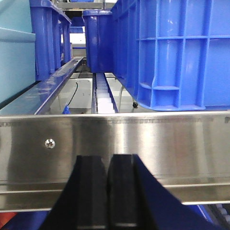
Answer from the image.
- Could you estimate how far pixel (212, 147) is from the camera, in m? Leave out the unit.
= 0.227
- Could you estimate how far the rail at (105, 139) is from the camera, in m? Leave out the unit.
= 0.216
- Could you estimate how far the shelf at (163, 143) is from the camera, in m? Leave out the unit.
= 0.221
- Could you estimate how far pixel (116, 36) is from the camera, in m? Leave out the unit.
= 0.573
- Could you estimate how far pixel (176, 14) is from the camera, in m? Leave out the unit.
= 0.249
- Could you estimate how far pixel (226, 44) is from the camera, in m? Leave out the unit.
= 0.264
